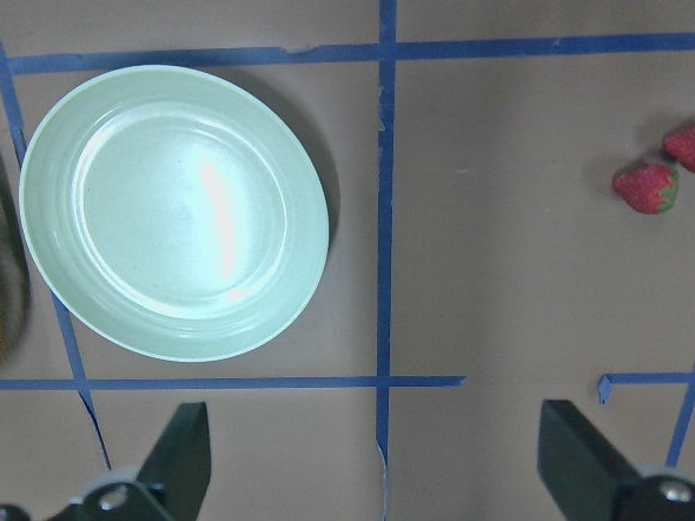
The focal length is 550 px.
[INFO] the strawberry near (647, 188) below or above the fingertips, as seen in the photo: above
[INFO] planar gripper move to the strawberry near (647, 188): 17.4 centimetres to the right, 5.8 centimetres up
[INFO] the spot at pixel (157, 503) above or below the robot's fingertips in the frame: below
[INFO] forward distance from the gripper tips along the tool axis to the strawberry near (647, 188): 19.3 centimetres
